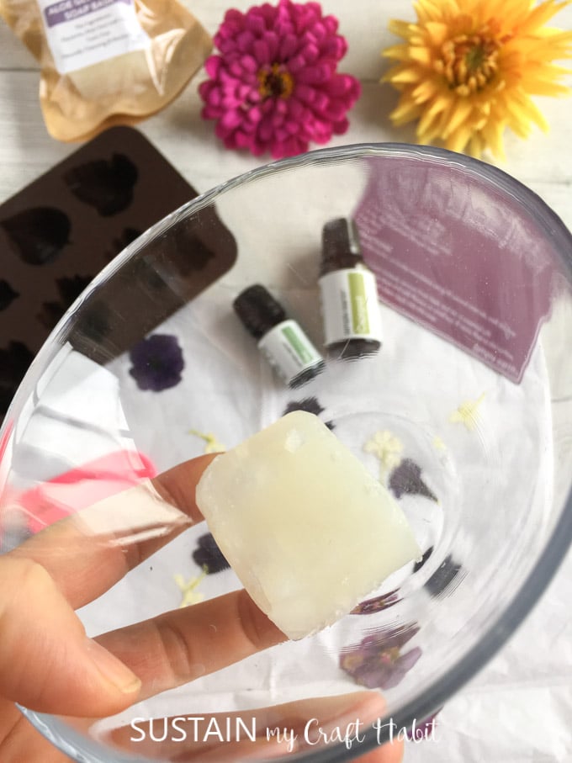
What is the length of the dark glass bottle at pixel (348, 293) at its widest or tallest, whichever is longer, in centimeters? 6.6 centimetres.
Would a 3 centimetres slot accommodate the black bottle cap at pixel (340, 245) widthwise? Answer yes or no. Yes.
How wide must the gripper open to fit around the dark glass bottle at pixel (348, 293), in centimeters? 2.7 centimetres.
